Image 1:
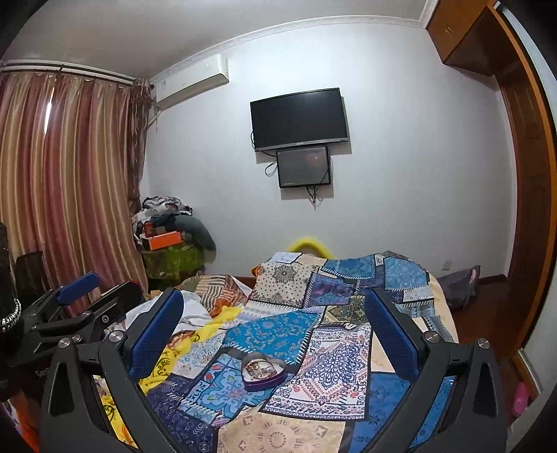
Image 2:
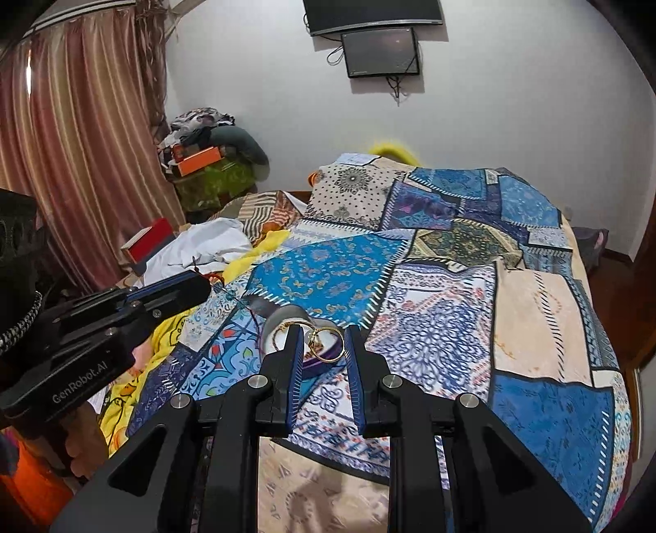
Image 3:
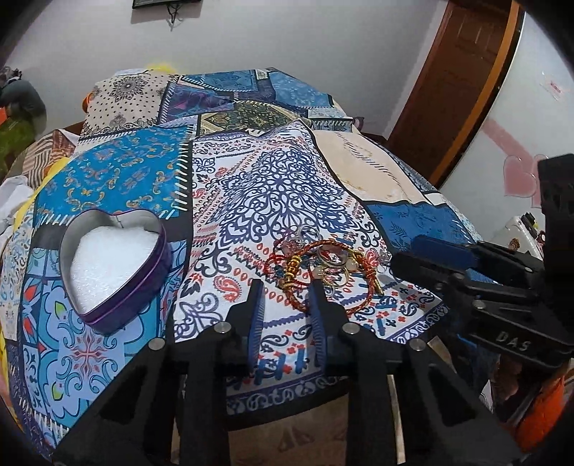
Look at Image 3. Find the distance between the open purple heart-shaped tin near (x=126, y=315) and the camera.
Depth: 0.12 m.

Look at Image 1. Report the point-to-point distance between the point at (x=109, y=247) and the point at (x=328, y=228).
About 1.91 m apart.

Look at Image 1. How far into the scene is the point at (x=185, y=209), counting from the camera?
It's about 1.86 m away.

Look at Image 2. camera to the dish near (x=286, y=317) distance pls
The depth is 0.33 m.

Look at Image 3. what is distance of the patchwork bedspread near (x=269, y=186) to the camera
Roughly 0.18 m from the viewpoint.

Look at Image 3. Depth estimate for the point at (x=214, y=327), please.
That's 0.08 m.

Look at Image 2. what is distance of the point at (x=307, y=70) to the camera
1.18 m, roughly.

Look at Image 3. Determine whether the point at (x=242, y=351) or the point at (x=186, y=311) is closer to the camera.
The point at (x=242, y=351), I think.

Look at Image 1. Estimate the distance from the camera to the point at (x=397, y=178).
Looks like 1.41 m.

